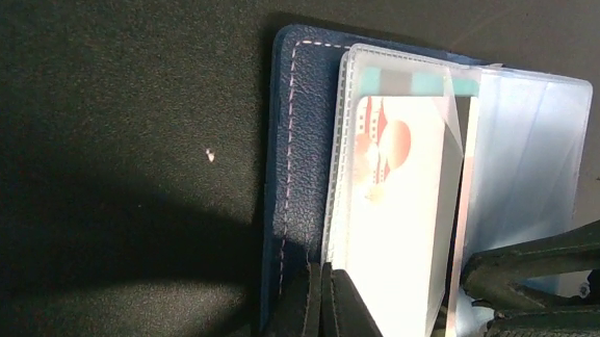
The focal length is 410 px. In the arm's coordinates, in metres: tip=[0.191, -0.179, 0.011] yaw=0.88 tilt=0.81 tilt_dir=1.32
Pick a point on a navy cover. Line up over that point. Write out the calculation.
Navy cover: pixel (294, 146)
Spot straight below the gripper: (302, 280)
Gap right in the picture ≈ -0.007 m
Gap up in the picture ≈ 0.035 m
Picture right, in the arm's axes = (cos(yaw), sin(yaw)) = (cos(0.88), sin(0.88)) = (0.637, 0.771)
Picture up, in the arm's axes = (-sin(yaw), cos(yaw)) = (-0.771, 0.637)
Move = gap right × picture right + gap up × picture up = -0.007 × (0.637, 0.771) + 0.035 × (-0.771, 0.637) = (-0.031, 0.017) m
Goal = tip + move = (0.191, -0.179) + (-0.031, 0.017) = (0.160, -0.162) m
Length of the move = √((-0.031)² + 0.017²) = 0.035 m
Lined up before the move (within 0.02 m)? 0.035 ≥ 0.02, so no
